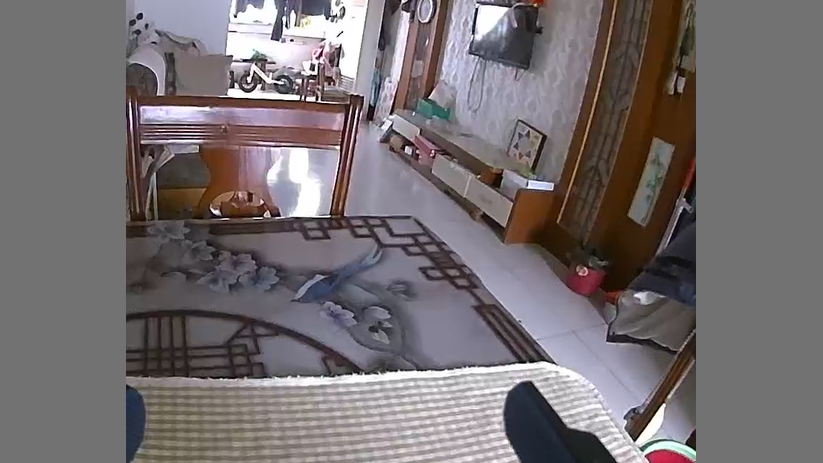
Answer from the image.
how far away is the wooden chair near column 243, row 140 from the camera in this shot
The distance from the camera to the wooden chair near column 243, row 140 comes out to 70.6 centimetres.

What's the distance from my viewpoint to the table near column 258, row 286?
From where the picture was taken, the table near column 258, row 286 is about 54.7 centimetres away.

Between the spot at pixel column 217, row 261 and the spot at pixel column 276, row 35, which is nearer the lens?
Of the spot at pixel column 276, row 35 and the spot at pixel column 217, row 261, the camera is closer to the spot at pixel column 217, row 261.

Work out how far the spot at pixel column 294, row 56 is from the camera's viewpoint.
The spot at pixel column 294, row 56 lies at roughly 511.6 centimetres from the camera.

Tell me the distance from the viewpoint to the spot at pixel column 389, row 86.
The spot at pixel column 389, row 86 appears at a camera distance of 479.2 centimetres.

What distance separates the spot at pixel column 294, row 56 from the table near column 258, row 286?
Measured in 3D, the distance from the spot at pixel column 294, row 56 to the table near column 258, row 286 is 524.2 centimetres.

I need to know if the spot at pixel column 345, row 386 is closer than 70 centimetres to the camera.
yes

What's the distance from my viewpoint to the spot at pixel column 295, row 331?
The depth of the spot at pixel column 295, row 331 is 48.6 centimetres.

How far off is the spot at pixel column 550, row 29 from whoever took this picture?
The picture puts the spot at pixel column 550, row 29 at a depth of 284.0 centimetres.

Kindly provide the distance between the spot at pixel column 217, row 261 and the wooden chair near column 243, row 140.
The distance of the spot at pixel column 217, row 261 from the wooden chair near column 243, row 140 is about 23.8 centimetres.

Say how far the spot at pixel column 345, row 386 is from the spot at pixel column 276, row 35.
The real-world distance between the spot at pixel column 345, row 386 and the spot at pixel column 276, row 35 is approximately 537.0 centimetres.

